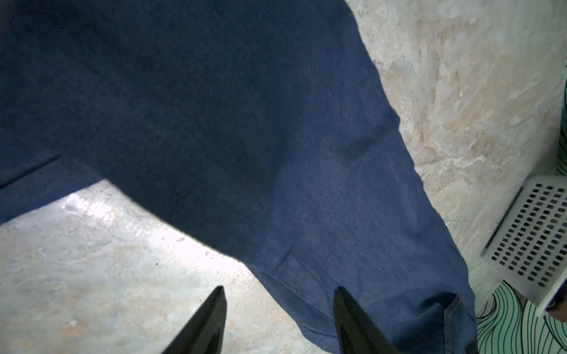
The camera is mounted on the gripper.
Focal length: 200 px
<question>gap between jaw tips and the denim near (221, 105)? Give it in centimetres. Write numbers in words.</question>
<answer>Ten centimetres.</answer>
